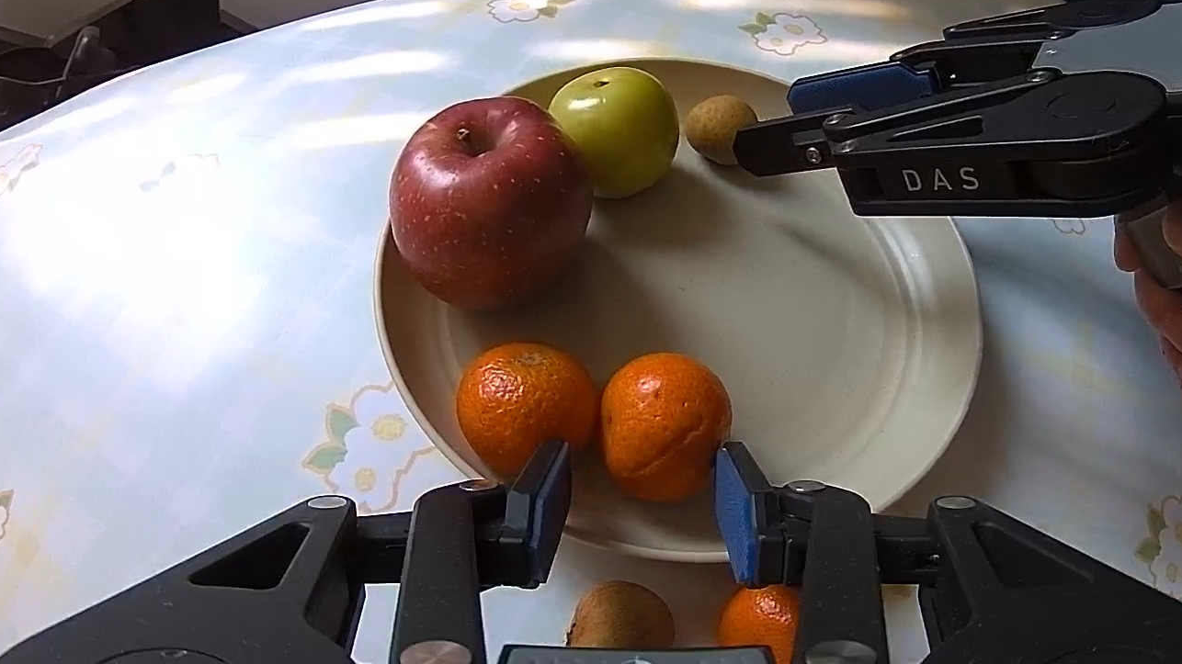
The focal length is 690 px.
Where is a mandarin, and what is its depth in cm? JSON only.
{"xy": [520, 395], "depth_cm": 17.3}
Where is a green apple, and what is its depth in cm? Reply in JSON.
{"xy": [617, 113], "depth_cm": 22.9}
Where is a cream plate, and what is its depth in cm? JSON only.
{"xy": [842, 329], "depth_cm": 23.1}
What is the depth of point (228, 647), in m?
0.06
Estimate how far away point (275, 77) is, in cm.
30.1
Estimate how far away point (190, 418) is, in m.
0.19
